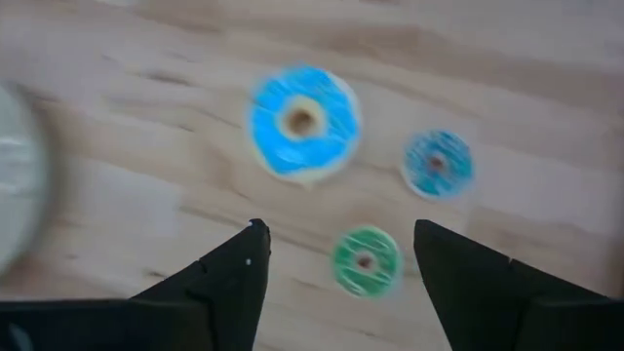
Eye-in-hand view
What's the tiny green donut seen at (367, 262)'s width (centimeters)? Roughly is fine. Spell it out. Five centimetres
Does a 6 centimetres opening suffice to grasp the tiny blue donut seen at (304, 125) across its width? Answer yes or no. No
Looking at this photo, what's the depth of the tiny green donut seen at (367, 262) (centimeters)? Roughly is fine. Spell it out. Twenty-two centimetres
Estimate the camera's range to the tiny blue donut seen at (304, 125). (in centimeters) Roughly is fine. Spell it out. Twenty-two centimetres
